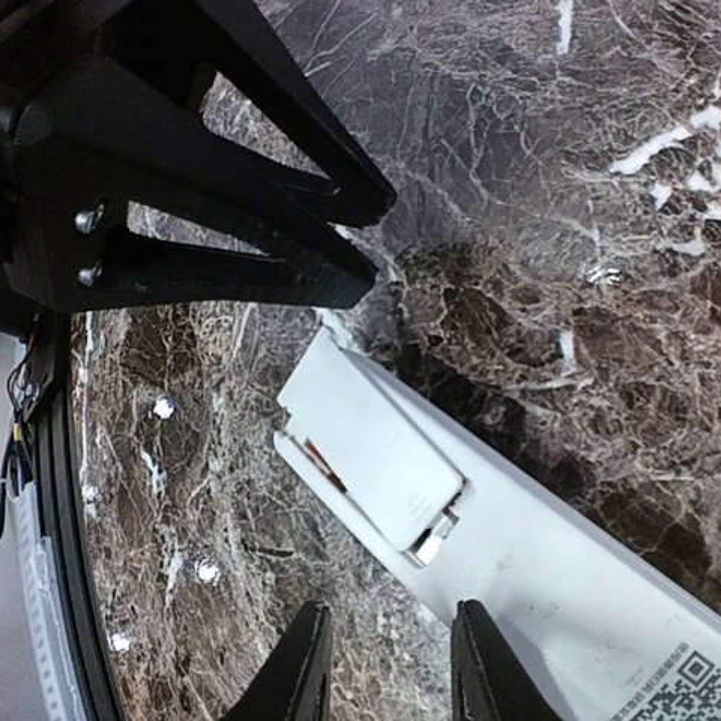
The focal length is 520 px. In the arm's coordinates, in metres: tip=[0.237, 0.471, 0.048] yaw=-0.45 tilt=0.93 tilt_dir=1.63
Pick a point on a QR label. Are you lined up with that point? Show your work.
QR label: at (700, 691)
Going straight down, the gripper lands at: (427, 613)
Gap right in the image ≈ 0.057 m
Gap up in the image ≈ -0.016 m
Image right, in the arm's axes = (cos(yaw), sin(yaw)) = (cos(-0.45), sin(-0.45)) = (0.900, -0.435)
Image up, in the arm's axes = (-sin(yaw), cos(yaw)) = (0.435, 0.900)
Move = gap right · image right + gap up · image up = 0.057 · (0.900, -0.435) + (-0.016) · (0.435, 0.900) = (0.044, -0.039) m
Goal = tip + move = (0.237, 0.471) + (0.044, -0.039) = (0.281, 0.432) m
Distance to move = √(0.044² + (-0.039)²) = 0.059 m
Lined up (within 0.02 m)? 0.059 ≥ 0.02, so no
